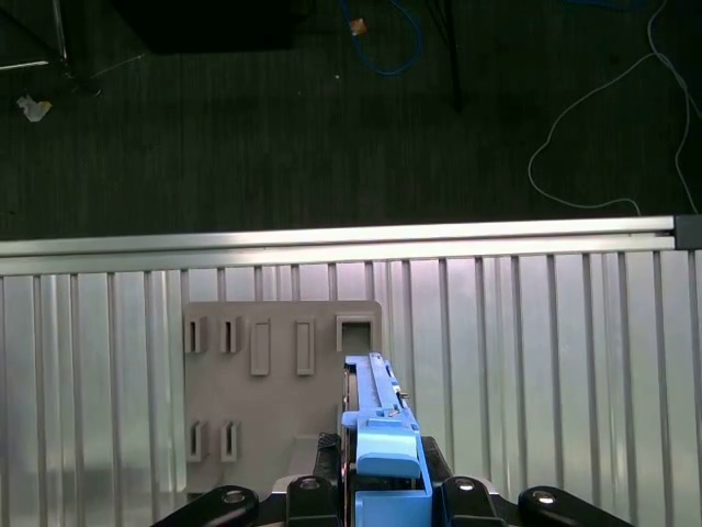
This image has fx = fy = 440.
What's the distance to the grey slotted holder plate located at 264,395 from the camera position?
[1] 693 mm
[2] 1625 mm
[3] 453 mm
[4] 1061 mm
[3]

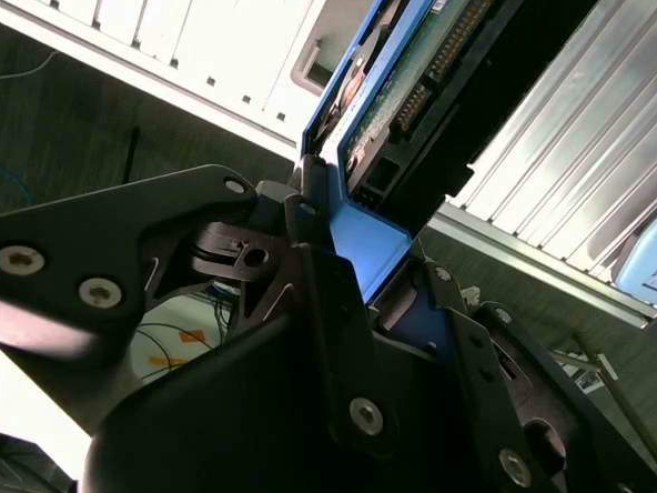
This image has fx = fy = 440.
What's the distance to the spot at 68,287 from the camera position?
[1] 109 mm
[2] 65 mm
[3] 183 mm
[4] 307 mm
[2]

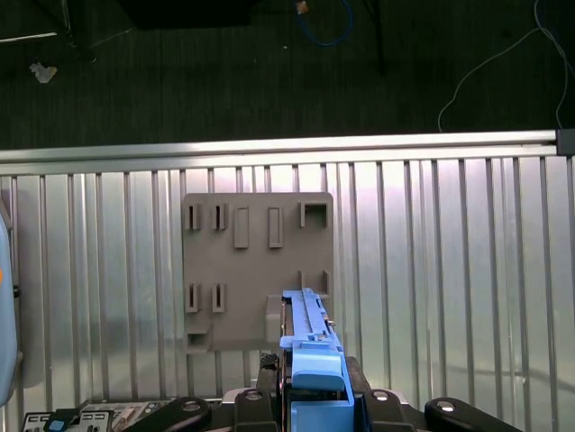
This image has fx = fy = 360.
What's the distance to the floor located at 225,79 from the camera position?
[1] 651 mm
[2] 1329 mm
[2]

